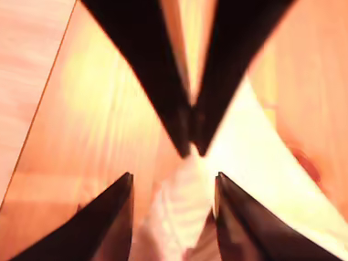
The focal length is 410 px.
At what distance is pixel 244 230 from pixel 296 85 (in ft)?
0.951

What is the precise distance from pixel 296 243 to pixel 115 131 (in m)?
0.215

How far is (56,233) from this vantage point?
0.094m

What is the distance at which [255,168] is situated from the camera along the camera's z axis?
30.6 cm

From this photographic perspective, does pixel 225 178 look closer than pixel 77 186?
Yes

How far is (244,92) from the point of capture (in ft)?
1.120

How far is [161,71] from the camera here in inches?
3.89

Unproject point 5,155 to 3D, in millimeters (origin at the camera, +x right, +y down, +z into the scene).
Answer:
(-434, 64, 1074)

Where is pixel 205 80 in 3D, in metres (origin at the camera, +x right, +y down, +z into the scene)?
(0.008, -0.012, 0.101)

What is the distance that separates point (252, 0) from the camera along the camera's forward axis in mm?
82

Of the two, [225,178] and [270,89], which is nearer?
[225,178]

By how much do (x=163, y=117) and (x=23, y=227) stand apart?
0.169 m

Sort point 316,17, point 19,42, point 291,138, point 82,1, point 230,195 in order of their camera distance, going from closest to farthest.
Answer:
1. point 82,1
2. point 230,195
3. point 291,138
4. point 316,17
5. point 19,42

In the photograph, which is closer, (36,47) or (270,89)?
(270,89)

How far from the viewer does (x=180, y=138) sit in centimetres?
11.7

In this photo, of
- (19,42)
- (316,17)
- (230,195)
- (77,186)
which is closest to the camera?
(230,195)

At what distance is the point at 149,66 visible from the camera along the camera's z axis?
0.098m

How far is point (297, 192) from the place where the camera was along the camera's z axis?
11.99 inches

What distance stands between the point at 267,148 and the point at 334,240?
0.251 feet

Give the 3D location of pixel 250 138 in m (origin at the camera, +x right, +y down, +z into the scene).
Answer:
(0.058, 0.006, 0.317)

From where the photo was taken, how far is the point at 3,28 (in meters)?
1.272

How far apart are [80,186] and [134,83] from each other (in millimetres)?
93

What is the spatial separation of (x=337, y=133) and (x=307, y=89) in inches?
1.84
